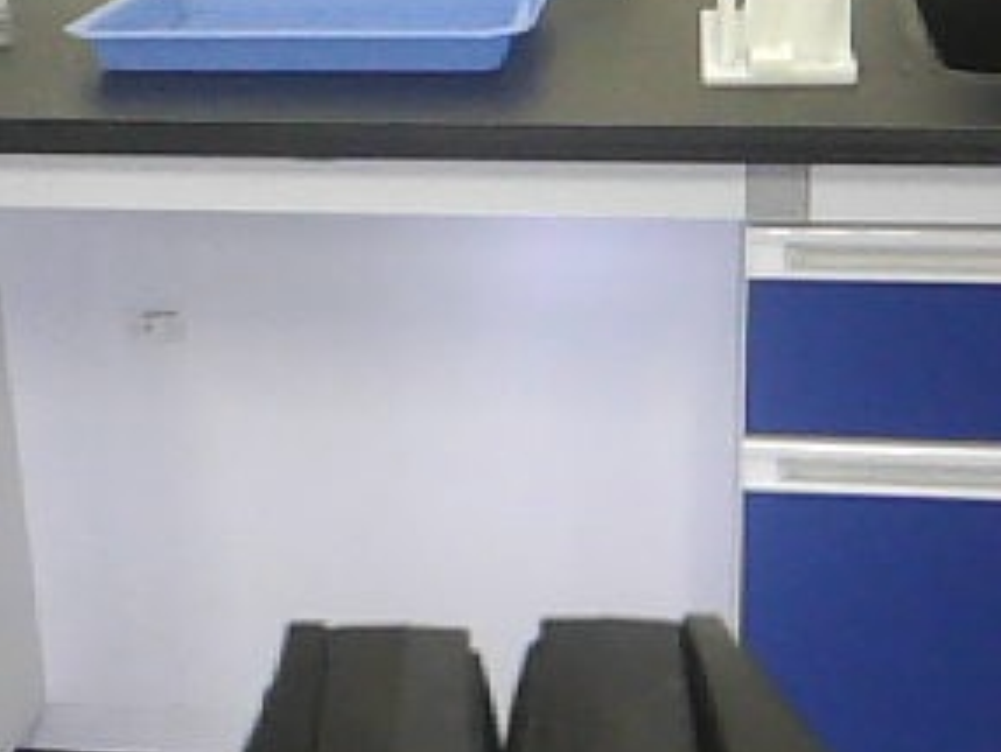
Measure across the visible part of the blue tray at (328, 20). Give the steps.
Real span ≈ 33.0 cm
Opposite edges: (82, 20), (537, 20)
Span in pixels = 537 − 82 = 455 px
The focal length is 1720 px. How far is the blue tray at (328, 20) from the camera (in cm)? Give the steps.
Distance from the camera = focal length × real span / span in pixels = 1720 × 33.0 / 455 = 124.7 cm
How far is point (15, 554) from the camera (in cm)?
162.2
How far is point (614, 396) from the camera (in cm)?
152.4
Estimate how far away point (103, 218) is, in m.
1.54
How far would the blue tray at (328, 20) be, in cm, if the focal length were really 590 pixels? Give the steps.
Distance from the camera = focal length × real span / span in pixels = 590 × 33.0 / 455 = 42.8 cm
